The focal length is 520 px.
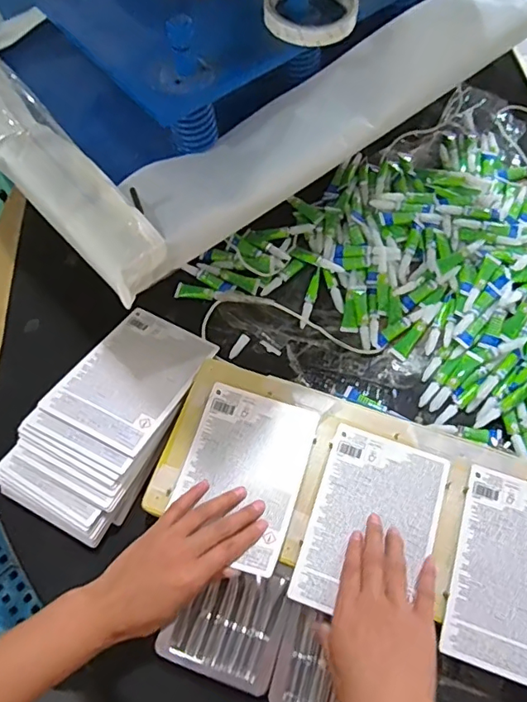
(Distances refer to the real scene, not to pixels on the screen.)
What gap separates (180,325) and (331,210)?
0.245 meters

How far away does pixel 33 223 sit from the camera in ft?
2.240

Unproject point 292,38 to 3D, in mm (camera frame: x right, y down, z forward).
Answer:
(27, -294, 481)

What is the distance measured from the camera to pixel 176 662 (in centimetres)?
46.3

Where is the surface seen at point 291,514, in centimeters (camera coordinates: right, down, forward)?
(2.6, 15.3, 48.9)

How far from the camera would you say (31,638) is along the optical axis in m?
0.392

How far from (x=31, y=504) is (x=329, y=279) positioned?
1.343 ft

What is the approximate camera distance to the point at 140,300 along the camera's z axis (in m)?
0.630

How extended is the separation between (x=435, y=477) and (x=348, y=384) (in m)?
0.139

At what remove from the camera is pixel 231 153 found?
51.2cm

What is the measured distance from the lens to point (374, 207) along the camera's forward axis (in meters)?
0.657

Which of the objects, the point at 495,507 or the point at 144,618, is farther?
the point at 495,507

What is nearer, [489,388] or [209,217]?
[209,217]

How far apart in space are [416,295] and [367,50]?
27.1 centimetres

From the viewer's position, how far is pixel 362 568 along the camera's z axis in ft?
1.453

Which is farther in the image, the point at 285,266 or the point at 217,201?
the point at 285,266

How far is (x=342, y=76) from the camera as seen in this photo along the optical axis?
538 millimetres

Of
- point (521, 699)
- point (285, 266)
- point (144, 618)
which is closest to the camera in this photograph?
point (144, 618)

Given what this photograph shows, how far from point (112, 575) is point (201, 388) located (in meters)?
0.197

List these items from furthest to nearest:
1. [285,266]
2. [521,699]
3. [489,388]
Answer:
[285,266] → [489,388] → [521,699]

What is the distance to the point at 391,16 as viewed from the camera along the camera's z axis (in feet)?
1.761

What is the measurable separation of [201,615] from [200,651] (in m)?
0.029

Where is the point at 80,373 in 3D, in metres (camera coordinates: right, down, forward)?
(-0.192, 0.023, 0.548)
